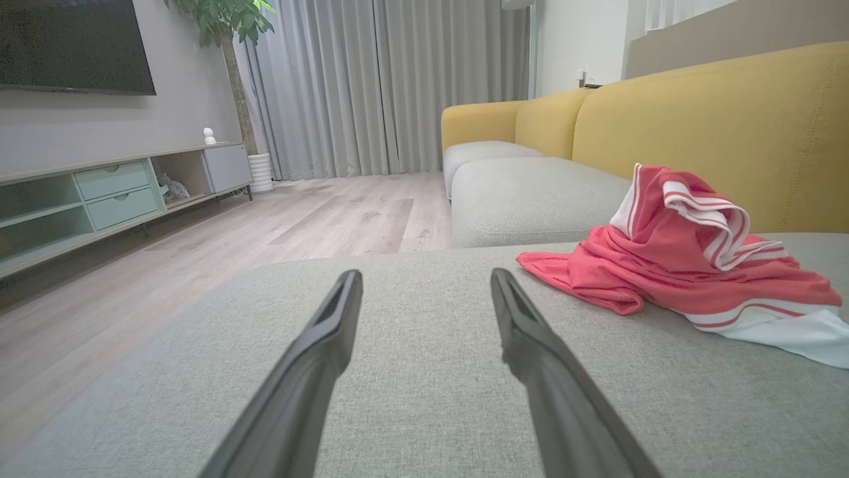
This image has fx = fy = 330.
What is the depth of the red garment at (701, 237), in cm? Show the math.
Actual size ≈ 10.0 cm
Edges: (682, 314), (713, 190)
Apparent size = √((713 − 682)² + (314 − 190)²) = 128 px
Depth = focal length × actual size ÷ apparent size = 330 × 10.0 ÷ 128 = 25.8 cm
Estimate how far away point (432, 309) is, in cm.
32.1
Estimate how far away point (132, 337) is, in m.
0.974
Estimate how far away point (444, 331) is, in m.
0.287
